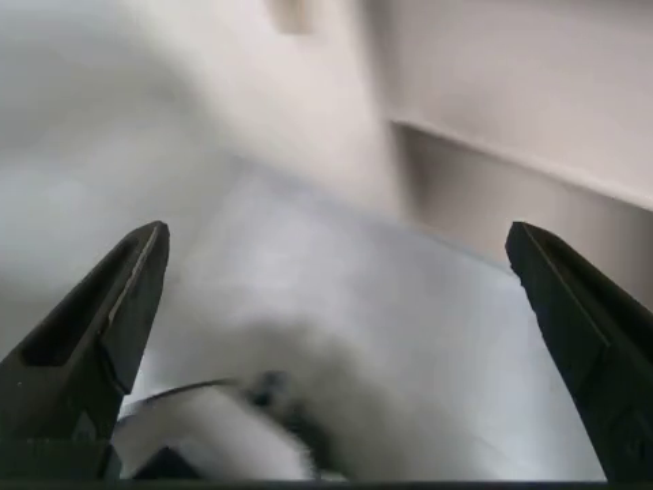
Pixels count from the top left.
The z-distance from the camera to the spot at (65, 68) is 62.0 cm.
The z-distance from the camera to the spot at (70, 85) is 63.2 cm.
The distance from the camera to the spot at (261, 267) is 94.2 cm.
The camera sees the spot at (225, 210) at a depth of 98.6 cm.
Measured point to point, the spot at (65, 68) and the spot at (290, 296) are 54.5 cm apart.
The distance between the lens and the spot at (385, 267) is 87.5 cm.
